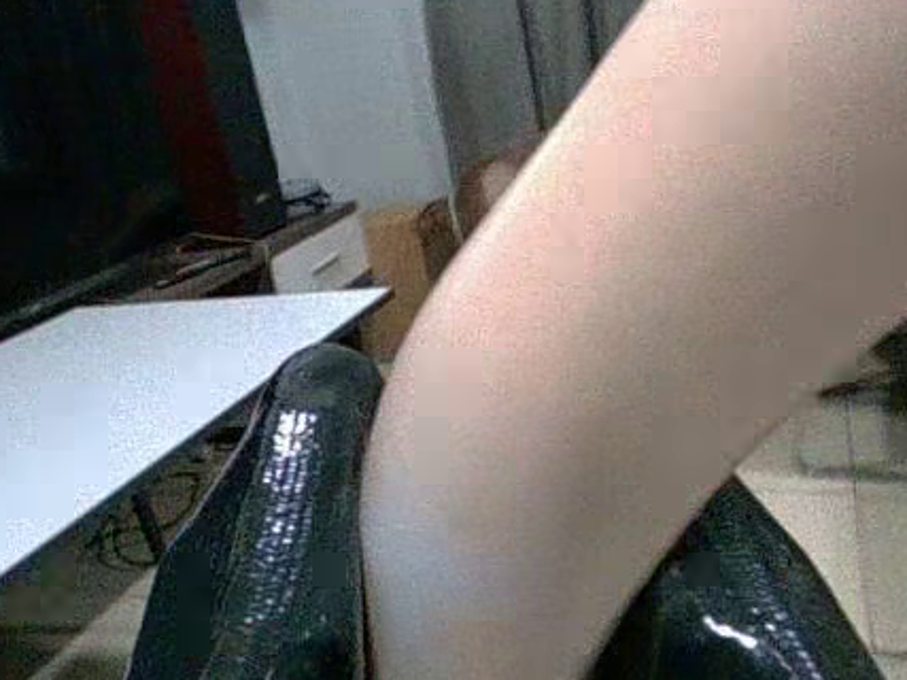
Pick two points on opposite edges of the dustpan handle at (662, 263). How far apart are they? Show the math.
Physical size ≈ 2.5 cm
Opposite edges: (528, 163), (824, 384)
Size in the image = √((824 - 528)² + (384 - 163)²) = 369 px
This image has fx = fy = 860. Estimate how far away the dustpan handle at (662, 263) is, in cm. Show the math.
Distance = focal length · physical size / size in the image = 860 · 2.5 / 369 = 5.8 cm
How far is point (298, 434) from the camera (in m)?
0.070
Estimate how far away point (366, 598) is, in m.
0.064
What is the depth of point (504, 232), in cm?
6.0
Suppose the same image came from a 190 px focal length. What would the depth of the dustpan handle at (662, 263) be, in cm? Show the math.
Distance = focal length · physical size / size in the image = 190 · 2.5 / 369 = 1.3 cm
